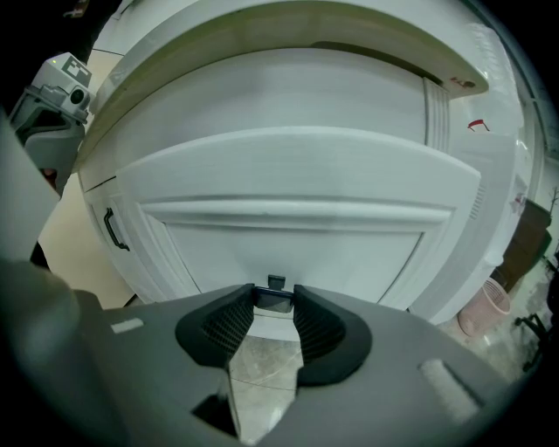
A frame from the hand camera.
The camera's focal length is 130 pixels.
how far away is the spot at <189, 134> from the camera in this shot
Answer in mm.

504 mm.

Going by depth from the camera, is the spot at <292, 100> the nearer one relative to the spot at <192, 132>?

Yes.

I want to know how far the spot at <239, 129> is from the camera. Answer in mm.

482 mm.

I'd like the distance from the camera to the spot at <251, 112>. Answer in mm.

447 mm.

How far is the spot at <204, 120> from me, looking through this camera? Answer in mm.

470 mm.

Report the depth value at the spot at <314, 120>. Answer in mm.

433 mm.

